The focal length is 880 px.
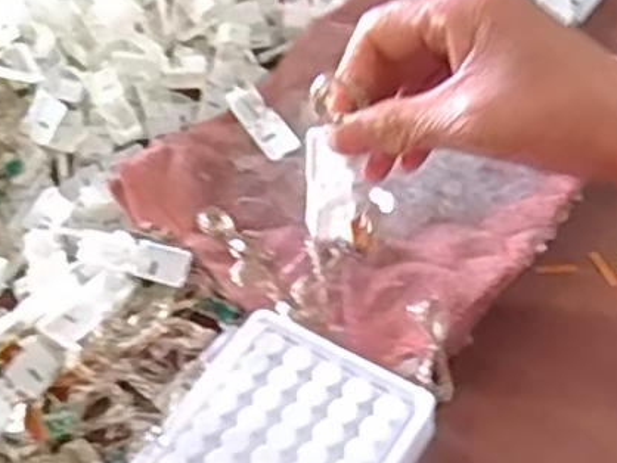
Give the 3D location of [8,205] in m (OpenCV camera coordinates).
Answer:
(-0.173, -0.015, 0.511)

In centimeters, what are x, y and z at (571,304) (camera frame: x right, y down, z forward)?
(13.1, 3.6, 43.4)

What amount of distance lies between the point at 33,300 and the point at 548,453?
261mm

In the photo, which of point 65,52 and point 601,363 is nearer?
point 601,363

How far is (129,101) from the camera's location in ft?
1.768

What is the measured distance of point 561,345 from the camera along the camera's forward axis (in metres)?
0.421

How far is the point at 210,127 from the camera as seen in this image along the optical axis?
1.712ft

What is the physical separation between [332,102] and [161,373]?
16.6 cm

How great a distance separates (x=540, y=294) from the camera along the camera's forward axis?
439mm

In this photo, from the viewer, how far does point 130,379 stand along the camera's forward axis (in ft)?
1.346

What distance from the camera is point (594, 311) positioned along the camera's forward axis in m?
0.430

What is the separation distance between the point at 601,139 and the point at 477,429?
0.161 meters

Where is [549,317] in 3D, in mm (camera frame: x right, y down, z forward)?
(119, 43, 430)

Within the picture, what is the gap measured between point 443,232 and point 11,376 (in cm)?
22.4

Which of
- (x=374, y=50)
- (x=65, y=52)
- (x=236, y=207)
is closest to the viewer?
(x=374, y=50)

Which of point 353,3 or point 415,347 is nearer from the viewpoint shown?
point 415,347

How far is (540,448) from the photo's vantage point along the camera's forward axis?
38.7 centimetres

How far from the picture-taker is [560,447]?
38.6 cm

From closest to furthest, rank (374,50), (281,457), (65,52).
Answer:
(374,50) < (281,457) < (65,52)

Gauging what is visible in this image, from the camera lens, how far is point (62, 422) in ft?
1.308

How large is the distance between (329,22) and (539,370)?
0.265 meters

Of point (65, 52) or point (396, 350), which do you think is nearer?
point (396, 350)

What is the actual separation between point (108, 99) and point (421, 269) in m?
0.232
